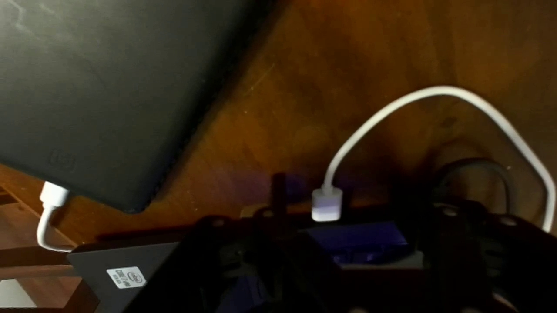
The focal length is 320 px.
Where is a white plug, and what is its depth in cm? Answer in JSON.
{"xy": [327, 204], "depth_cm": 15.6}
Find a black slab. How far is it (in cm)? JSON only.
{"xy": [96, 96], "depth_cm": 12.0}
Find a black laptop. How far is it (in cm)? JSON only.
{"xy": [130, 251], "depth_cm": 16.8}
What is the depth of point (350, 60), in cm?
12.7
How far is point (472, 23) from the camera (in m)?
0.121
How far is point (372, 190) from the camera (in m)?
0.166
